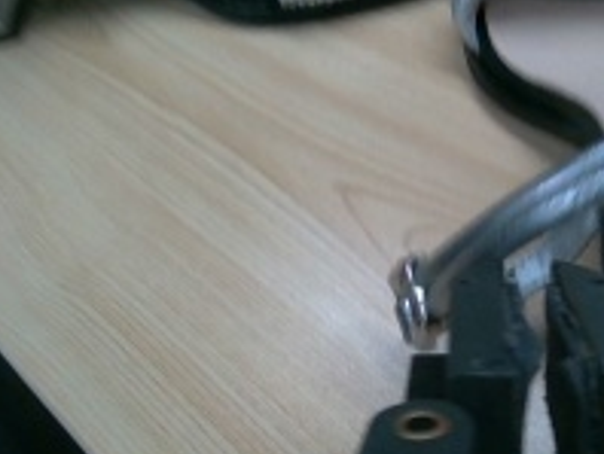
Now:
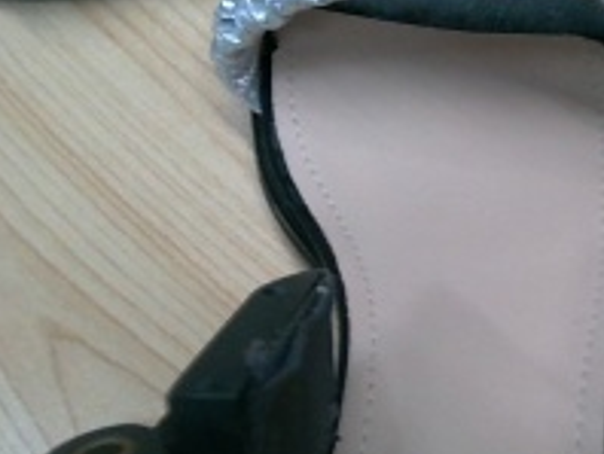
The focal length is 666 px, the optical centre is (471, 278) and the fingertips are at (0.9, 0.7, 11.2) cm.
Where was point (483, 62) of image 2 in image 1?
out of view
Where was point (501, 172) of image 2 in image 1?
out of view
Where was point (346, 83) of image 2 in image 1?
[534, 23]
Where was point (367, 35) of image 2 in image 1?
out of view
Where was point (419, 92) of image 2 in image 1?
[584, 23]
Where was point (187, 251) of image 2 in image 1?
[433, 136]
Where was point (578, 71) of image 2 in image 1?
out of view
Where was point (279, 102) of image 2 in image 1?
[495, 36]
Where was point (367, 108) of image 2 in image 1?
[553, 33]
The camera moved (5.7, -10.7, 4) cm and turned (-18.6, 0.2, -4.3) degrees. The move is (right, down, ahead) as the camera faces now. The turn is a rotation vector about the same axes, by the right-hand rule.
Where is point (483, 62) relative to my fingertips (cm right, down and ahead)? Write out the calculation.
Same point in image 1: out of view, so can't triangulate
Depth ≈ 14.2 cm
Right of the camera = (x - centre x) · depth / focal length = (483 - 471) · 14.2 / 666 = 0.3 cm
Down from the camera = (y - centre y) · depth / focal length = (62 - 278) · 14.2 / 666 = -4.6 cm
From the fingertips = (right, down, depth) - fingertips = (0.3, -4.6, 14.2) - (0.9, 0.7, 11.2) = (-0.6, -5.3, 3.0) cm
Between the fingers? no
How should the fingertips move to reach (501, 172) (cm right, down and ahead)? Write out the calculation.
Same point in image 1: out of view, so can't triangulate
Depth ≈ 13.4 cm
Right of the camera = (x - centre x) · depth / focal length = (501 - 471) · 13.4 / 666 = 0.6 cm
Down from the camera = (y - centre y) · depth / focal length = (172 - 278) · 13.4 / 666 = -2.1 cm
From the fingertips = (right, down, depth) - fingertips = (0.6, -2.1, 13.4) - (0.9, 0.7, 11.2) = (-0.3, -2.8, 2.2) cm
Between the fingers? no
